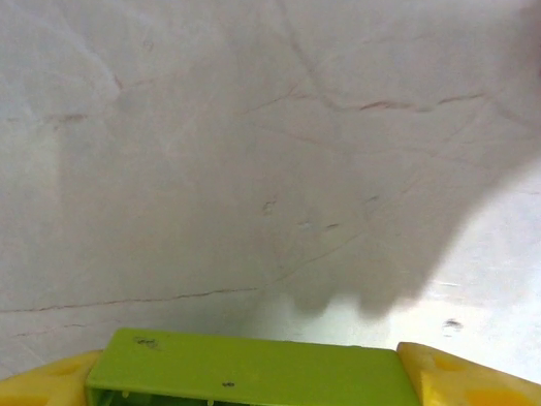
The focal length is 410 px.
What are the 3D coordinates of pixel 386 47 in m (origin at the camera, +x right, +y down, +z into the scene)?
(0.025, -0.034, 0.091)

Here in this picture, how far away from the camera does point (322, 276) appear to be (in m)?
0.105

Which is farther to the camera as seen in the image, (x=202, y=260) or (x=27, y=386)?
(x=202, y=260)

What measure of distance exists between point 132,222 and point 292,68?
53mm

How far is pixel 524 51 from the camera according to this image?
9.2 centimetres

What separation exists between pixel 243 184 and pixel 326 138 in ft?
0.073

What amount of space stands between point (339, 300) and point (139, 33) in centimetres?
8.0

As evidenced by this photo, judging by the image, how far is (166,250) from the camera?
0.101m

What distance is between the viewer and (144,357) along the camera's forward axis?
78 millimetres

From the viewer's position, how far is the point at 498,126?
0.096m

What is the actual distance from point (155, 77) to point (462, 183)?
0.249 ft

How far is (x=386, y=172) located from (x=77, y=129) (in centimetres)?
7.3

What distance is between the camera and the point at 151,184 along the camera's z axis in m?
0.096

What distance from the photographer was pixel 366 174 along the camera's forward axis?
0.322ft

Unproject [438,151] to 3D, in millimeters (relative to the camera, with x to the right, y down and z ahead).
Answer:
(39, -12, 97)

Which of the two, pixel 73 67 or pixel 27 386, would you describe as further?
pixel 73 67

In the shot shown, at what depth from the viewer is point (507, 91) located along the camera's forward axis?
94 mm

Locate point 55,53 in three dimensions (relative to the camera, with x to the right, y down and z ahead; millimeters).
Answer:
(-47, -33, 87)

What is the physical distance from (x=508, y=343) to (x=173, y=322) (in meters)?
0.092

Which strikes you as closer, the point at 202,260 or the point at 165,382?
the point at 165,382

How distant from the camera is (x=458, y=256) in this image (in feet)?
0.345
